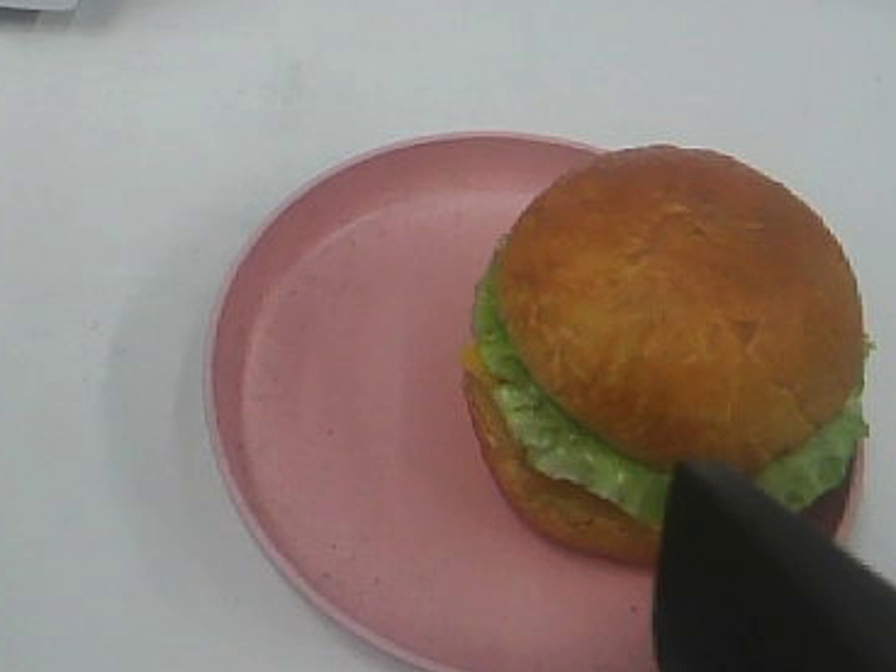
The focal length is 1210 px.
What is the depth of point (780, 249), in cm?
32.9
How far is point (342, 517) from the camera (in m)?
0.376
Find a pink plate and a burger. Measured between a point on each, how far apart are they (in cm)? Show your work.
Pink plate: pixel (356, 478), depth ≈ 38.4 cm
Burger: pixel (670, 308), depth ≈ 32.0 cm
Offset in the image plane ≈ 9.9 cm
Depth offset = 38.4 − 32.0 = 6.4 cm
Straight-line distance = √(offset in the image plane² + depth offset²) = √(9.9² + 6.4²) = 11.8 cm
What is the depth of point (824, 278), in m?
0.330
